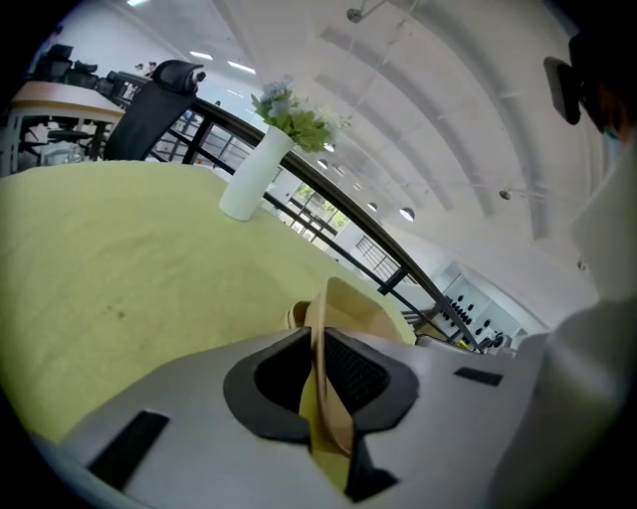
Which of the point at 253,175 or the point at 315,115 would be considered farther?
the point at 253,175

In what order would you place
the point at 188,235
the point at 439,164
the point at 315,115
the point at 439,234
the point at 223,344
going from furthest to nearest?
the point at 439,234 > the point at 439,164 > the point at 315,115 > the point at 188,235 > the point at 223,344

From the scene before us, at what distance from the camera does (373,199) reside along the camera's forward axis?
5.784 meters

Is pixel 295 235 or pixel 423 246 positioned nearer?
pixel 295 235

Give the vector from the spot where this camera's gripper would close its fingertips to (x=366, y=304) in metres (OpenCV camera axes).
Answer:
(0.051, 0.012, 0.069)

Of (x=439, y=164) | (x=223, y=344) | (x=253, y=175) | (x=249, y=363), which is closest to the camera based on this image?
(x=249, y=363)

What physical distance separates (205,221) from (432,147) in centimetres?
428.9

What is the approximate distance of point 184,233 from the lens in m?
0.193

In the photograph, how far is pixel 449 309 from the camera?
102.4cm

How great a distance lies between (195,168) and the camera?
1.285 ft

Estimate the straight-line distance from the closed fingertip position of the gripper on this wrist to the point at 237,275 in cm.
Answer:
17.3

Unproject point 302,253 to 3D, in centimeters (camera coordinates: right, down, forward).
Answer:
(-5.6, -0.1, 47.4)

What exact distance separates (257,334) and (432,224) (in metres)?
5.798

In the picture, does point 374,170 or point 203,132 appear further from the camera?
point 374,170

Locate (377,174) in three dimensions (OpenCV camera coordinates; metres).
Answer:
(2.044, -2.788, 4.749)

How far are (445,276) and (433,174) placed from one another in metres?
3.098

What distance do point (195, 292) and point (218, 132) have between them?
4107 millimetres

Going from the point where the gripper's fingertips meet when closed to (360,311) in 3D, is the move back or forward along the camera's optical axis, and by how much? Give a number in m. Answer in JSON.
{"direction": "forward", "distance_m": 0.069}

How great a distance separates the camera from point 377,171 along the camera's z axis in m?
4.640

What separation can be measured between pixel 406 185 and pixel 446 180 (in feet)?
4.954

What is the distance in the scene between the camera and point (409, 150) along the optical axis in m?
3.113

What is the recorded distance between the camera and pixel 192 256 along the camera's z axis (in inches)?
6.95

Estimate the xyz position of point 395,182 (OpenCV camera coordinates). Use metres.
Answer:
(2.624, -2.458, 4.590)

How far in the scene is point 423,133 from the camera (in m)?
2.370

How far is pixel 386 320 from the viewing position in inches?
6.67

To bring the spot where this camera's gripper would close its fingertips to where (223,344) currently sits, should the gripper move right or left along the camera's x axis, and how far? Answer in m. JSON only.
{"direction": "left", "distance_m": 0.109}

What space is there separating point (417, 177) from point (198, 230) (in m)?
5.169
